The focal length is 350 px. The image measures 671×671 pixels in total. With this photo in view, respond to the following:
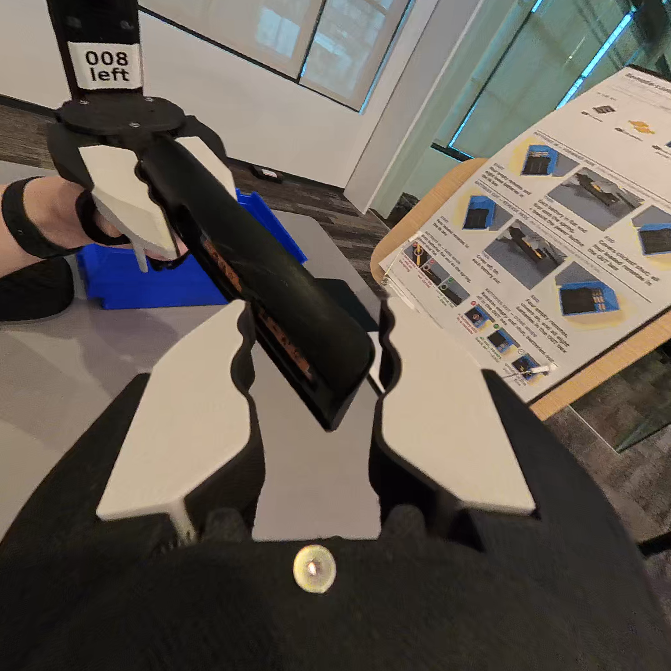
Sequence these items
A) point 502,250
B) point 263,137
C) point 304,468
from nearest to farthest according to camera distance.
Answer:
point 304,468 → point 502,250 → point 263,137

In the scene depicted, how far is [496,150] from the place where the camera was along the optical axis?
15.125ft

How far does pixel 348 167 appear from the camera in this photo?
3.58 metres

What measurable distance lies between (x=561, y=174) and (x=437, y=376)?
0.49 meters

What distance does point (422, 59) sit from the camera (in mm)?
2952

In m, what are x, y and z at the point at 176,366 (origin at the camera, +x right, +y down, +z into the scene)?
(-0.043, 0.008, 0.093)

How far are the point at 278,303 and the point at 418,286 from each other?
1.400 feet

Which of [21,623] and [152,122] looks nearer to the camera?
[21,623]

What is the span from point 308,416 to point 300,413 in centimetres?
1.3

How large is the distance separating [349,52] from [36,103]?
2.30m

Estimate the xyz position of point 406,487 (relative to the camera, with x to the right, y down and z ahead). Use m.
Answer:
(0.014, 0.029, 0.071)

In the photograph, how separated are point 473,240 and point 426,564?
0.50 metres

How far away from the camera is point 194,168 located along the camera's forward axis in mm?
165

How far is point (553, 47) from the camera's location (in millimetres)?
3850

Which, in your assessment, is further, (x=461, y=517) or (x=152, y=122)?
(x=152, y=122)

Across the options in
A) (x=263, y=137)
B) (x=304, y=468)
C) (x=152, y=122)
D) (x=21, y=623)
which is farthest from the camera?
(x=263, y=137)

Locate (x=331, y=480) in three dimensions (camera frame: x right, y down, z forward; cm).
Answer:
(-0.7, 17.0, 42.4)

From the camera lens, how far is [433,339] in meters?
0.11

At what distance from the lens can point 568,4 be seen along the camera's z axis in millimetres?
3535

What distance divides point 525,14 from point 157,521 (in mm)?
4940

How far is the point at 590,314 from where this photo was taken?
1.328 feet

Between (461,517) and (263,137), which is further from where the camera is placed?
(263,137)

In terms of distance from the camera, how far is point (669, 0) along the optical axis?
3.26 meters
